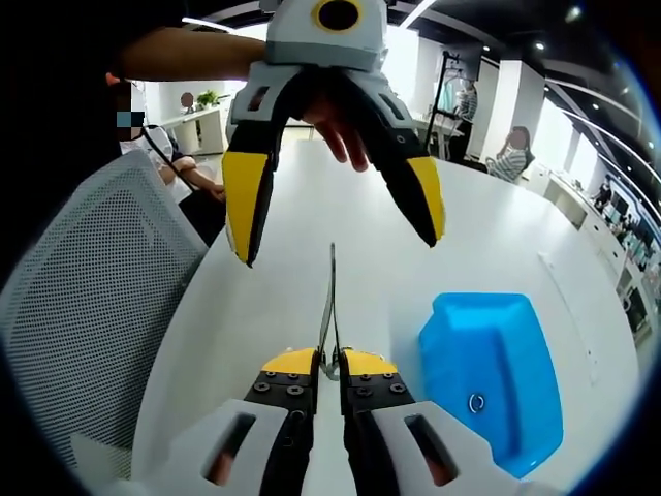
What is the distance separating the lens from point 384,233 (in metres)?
0.292

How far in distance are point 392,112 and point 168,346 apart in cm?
26.0

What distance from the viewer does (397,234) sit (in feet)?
0.959

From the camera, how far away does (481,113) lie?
2.722 m

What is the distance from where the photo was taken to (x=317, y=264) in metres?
0.240

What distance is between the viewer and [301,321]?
0.187 metres

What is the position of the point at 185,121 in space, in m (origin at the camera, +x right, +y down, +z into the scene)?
(-1.777, -1.597, 1.846)

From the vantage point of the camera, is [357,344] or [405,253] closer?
[357,344]

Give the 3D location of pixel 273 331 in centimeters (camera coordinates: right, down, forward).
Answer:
(-5.1, 6.8, 17.7)

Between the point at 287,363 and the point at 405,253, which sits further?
the point at 405,253

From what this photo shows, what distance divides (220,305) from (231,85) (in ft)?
14.421

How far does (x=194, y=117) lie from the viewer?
78.96 inches

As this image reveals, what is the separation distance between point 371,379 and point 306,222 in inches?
9.53

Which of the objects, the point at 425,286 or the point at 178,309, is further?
the point at 425,286

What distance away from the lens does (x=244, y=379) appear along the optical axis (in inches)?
5.56

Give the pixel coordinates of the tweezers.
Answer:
(331, 301)

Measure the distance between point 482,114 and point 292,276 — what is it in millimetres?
4629

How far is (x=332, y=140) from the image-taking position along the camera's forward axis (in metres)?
0.169
